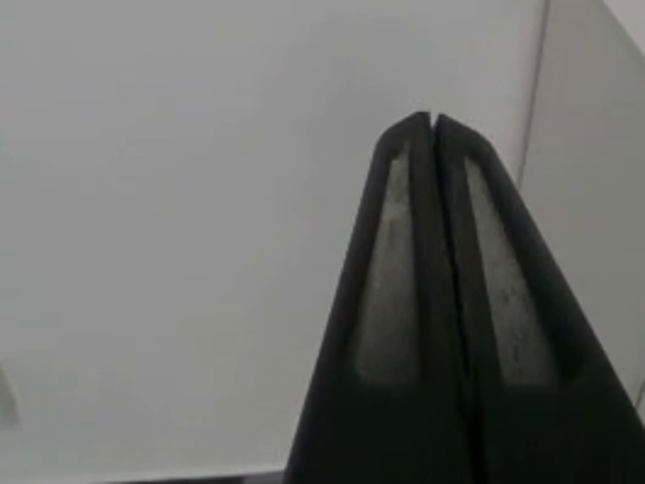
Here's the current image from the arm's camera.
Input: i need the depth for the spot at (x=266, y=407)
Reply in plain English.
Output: Looking through the camera, the spot at (x=266, y=407) is about 32.9 in away.
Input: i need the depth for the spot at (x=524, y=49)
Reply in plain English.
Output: Looking through the camera, the spot at (x=524, y=49) is about 22.5 in away.
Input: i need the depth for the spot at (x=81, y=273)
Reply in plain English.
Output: Looking through the camera, the spot at (x=81, y=273) is about 27.4 in away.
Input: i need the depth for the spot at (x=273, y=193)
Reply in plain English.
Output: Looking through the camera, the spot at (x=273, y=193) is about 25.5 in away.
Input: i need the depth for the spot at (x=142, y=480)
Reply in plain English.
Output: Looking through the camera, the spot at (x=142, y=480) is about 35.6 in away.
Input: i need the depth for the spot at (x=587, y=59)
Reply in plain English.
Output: Looking through the camera, the spot at (x=587, y=59) is about 18.7 in away.
